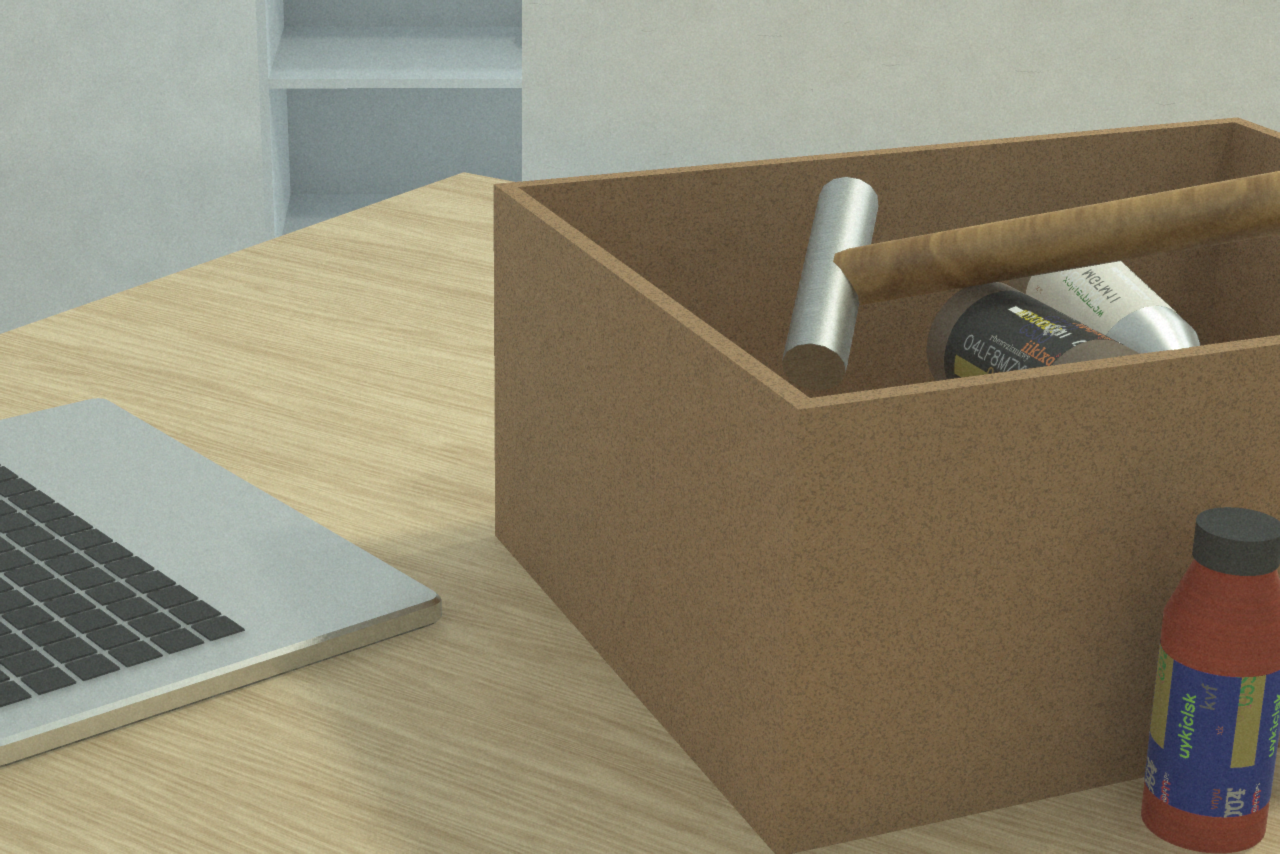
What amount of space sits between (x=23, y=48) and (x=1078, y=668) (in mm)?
2636

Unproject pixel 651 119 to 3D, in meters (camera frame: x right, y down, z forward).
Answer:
(0.009, -0.230, 1.685)

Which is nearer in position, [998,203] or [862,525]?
[862,525]

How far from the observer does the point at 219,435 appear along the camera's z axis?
117.1 cm

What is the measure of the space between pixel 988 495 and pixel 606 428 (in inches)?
7.21

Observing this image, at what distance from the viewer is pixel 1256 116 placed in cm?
143.9

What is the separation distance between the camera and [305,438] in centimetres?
116.9

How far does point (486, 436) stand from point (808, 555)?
1.440ft

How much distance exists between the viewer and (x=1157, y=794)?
0.815m

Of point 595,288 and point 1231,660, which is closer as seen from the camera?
point 1231,660

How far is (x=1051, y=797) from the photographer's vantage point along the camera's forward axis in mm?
843

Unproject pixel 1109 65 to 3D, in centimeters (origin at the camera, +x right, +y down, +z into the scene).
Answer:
(30.9, -23.8, 148.2)

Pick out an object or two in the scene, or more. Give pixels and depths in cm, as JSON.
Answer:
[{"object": "hammer", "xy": [993, 254], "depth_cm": 93.7}]

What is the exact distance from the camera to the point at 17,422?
1150 mm

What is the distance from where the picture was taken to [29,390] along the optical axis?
1.228 meters

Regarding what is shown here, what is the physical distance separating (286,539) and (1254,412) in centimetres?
43.7

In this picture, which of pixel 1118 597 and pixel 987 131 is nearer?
pixel 1118 597

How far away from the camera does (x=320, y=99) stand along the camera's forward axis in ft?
8.195
